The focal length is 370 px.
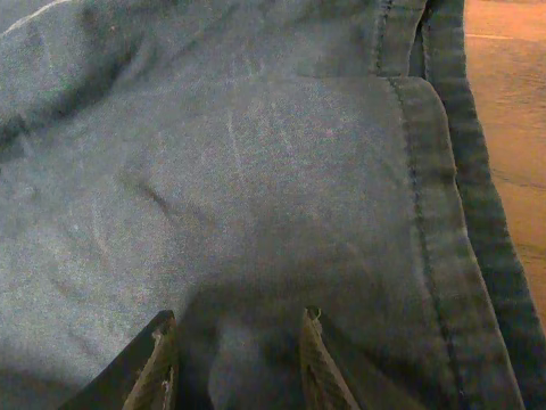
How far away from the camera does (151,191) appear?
0.106m

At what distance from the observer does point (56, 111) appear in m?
0.121

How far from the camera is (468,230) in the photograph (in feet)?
0.322

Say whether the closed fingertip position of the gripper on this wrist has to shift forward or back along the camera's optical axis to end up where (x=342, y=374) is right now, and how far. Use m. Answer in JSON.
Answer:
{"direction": "back", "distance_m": 0.031}

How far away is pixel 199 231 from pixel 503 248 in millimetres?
77

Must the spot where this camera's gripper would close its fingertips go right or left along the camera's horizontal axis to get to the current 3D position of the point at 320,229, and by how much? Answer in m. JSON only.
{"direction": "right", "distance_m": 0.022}

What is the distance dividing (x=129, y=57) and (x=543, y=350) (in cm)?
14.3

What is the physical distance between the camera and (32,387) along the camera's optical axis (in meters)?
0.094

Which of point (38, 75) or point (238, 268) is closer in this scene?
point (238, 268)

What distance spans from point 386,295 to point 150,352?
5.6 centimetres

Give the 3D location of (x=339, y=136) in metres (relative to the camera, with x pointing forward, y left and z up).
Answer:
(0.107, -0.019, 0.019)

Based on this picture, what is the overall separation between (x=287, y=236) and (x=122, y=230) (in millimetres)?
47

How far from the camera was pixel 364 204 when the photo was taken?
0.100 metres

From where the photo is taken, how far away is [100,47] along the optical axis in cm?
12.2

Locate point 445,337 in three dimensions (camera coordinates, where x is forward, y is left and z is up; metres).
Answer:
(0.087, -0.039, -0.030)

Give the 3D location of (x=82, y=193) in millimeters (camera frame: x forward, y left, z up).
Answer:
(110, 60, 4)

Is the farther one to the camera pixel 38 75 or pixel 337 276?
pixel 38 75

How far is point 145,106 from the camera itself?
12.1cm

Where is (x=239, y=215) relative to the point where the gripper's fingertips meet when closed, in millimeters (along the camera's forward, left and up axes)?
(6, 0, 32)

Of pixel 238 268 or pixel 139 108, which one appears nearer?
pixel 238 268

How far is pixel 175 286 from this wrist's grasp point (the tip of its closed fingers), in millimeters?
21

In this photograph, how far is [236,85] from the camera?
0.119m

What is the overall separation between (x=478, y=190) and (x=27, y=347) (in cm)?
12.9

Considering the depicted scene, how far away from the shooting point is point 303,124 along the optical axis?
0.358ft
